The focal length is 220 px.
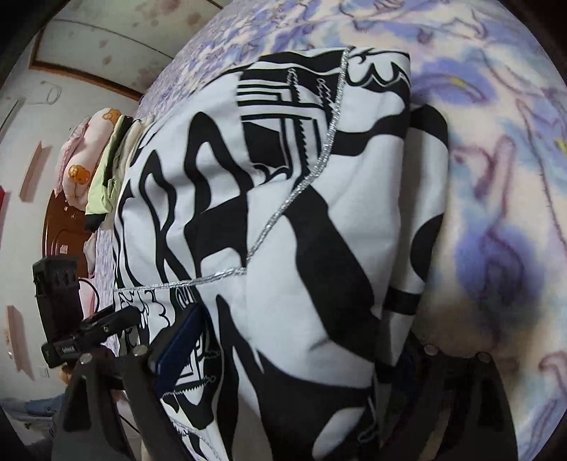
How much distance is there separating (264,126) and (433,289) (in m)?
0.092

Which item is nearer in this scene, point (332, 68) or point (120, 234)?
point (332, 68)

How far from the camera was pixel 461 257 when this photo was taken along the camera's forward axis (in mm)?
62

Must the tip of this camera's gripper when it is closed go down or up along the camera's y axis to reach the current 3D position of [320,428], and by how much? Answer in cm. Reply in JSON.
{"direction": "down", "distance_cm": 1.8}

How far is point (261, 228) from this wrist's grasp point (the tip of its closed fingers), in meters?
0.071

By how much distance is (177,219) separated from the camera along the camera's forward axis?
11.0 centimetres

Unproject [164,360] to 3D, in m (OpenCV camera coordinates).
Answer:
(-0.047, 0.046, 0.067)

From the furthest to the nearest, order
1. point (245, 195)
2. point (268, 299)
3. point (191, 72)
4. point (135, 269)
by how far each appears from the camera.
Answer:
1. point (191, 72)
2. point (135, 269)
3. point (245, 195)
4. point (268, 299)

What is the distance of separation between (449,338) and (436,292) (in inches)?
0.81

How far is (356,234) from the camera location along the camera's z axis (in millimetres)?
53

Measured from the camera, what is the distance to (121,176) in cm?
39.3

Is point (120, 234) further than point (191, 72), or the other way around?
point (191, 72)

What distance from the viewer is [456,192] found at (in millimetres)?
64

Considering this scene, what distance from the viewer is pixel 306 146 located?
0.242 ft

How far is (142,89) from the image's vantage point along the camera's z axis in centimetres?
149.9

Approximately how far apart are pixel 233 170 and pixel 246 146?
0.012m

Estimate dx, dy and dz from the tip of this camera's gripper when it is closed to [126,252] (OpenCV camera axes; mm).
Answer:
(-133, -30, 17)

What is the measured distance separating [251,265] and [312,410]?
49mm

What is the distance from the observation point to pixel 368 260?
0.052 m

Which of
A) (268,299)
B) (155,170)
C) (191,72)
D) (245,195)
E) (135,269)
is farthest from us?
(191,72)

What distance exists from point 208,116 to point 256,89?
27mm

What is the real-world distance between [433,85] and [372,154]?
0.069 m

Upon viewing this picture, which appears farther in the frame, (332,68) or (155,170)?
(155,170)

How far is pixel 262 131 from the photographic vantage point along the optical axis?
0.078 metres

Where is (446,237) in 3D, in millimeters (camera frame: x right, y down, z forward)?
(62, -3, 67)

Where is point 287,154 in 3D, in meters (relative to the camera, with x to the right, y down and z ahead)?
(0.001, -0.034, 0.077)

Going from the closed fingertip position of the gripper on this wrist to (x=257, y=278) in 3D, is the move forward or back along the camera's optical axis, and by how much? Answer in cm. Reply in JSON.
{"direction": "back", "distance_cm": 6.4}
